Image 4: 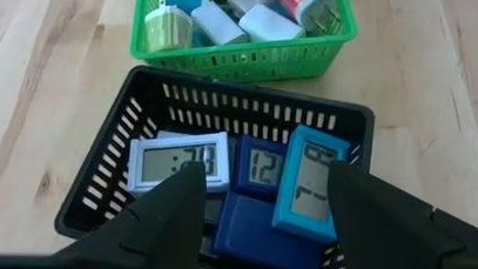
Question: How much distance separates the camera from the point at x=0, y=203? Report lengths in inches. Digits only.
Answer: 10.5

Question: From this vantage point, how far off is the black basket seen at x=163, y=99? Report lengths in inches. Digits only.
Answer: 10.2

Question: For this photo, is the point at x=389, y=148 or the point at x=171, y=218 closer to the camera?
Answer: point at x=171, y=218

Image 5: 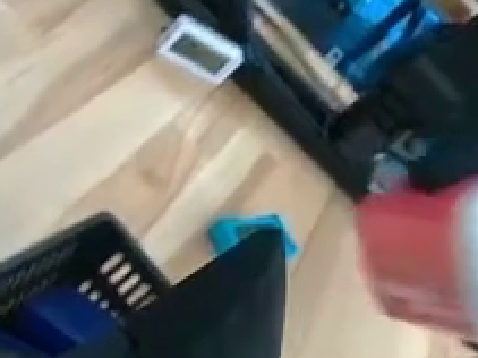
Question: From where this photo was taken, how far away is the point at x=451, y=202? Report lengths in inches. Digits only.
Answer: 5.0

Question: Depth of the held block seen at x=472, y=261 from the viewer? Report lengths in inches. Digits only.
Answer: 4.7

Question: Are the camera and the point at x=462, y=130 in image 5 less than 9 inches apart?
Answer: yes

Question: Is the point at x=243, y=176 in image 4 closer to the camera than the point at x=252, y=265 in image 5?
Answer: no

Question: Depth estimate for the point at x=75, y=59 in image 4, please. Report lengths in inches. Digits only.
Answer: 12.8

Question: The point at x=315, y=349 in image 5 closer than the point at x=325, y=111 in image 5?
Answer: yes

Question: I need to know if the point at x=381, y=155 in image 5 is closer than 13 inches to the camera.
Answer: no

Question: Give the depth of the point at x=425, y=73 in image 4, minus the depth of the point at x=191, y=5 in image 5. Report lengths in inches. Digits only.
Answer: -14.4

